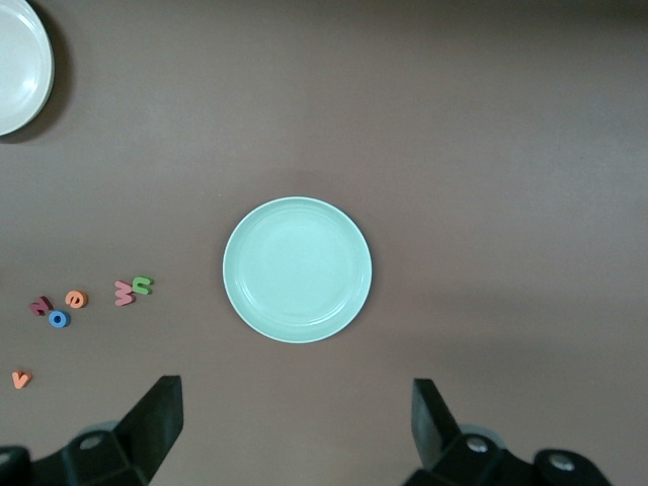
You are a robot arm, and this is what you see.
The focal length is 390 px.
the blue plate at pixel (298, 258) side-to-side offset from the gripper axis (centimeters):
left by 2.5
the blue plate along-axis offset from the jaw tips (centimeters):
37.9
